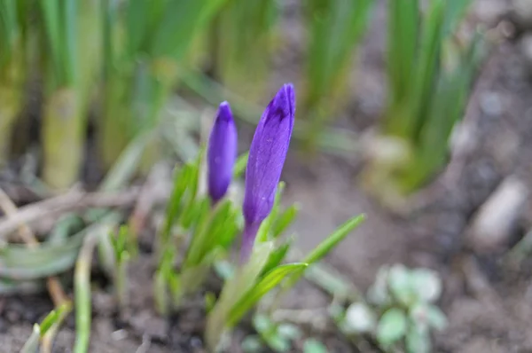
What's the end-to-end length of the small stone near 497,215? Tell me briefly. It measures roughly 1.0 inches.
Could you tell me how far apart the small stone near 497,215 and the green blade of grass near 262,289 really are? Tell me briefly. Looks like 4.3 inches.
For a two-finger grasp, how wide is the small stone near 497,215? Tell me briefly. I'd say 0.5 inches.
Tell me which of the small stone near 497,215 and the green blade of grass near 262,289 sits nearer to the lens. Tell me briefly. That's the green blade of grass.
